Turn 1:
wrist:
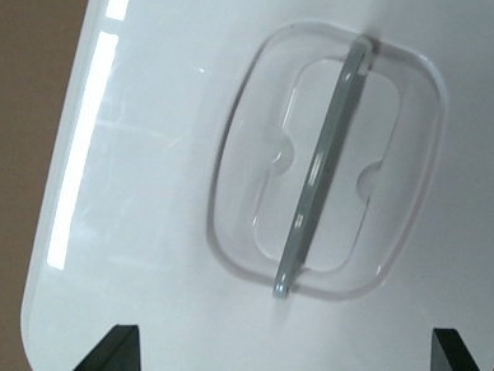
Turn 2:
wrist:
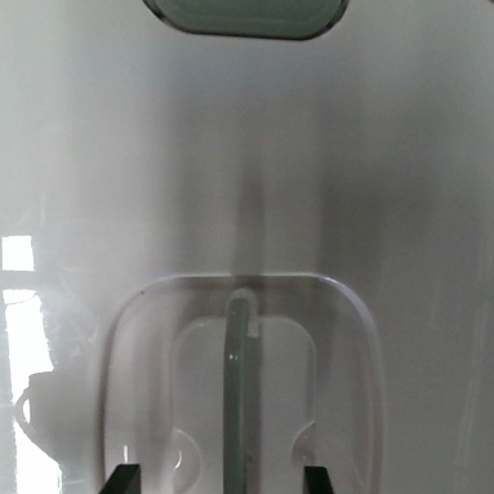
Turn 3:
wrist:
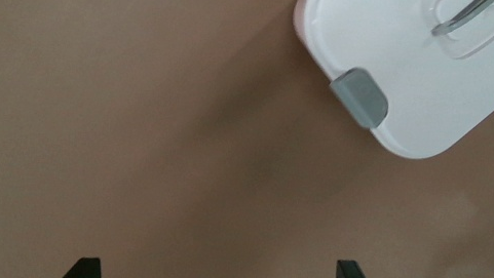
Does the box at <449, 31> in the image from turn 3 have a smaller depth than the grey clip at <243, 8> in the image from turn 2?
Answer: Nope
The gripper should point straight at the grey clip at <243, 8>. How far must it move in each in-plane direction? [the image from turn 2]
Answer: Right by 7 mm / up by 153 mm
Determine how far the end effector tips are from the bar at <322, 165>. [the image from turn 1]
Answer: 84 mm
